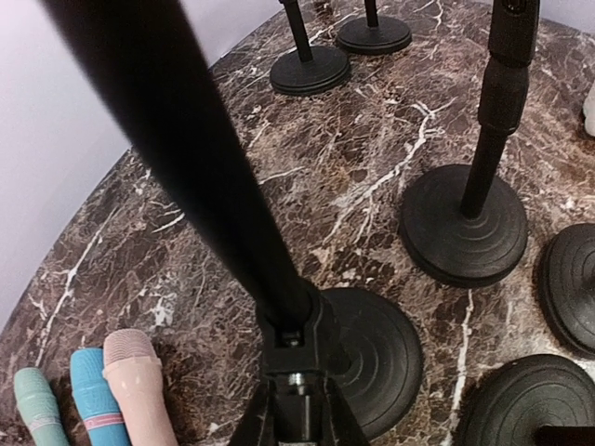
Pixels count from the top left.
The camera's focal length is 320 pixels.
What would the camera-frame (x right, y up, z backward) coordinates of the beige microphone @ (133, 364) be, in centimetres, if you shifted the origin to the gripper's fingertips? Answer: (-11.7, -4.9, -10.6)
